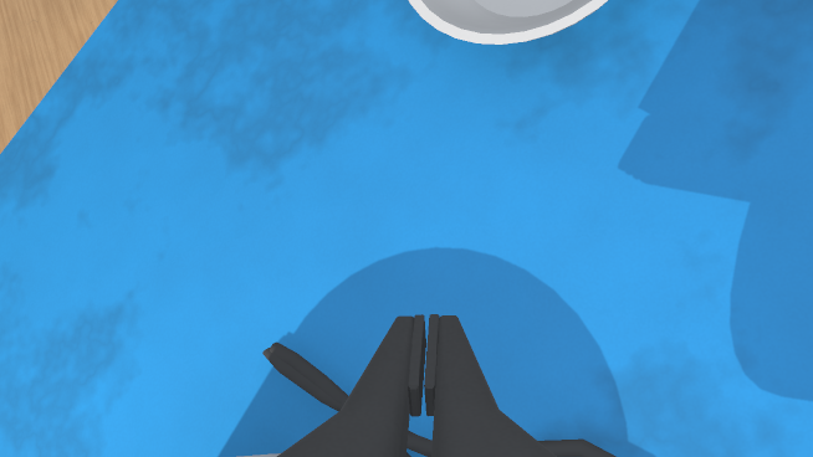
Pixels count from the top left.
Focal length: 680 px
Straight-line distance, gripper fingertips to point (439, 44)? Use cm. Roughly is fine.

10 centimetres

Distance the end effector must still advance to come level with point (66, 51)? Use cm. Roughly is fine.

16 centimetres

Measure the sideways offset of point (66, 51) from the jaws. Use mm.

left: 152 millimetres

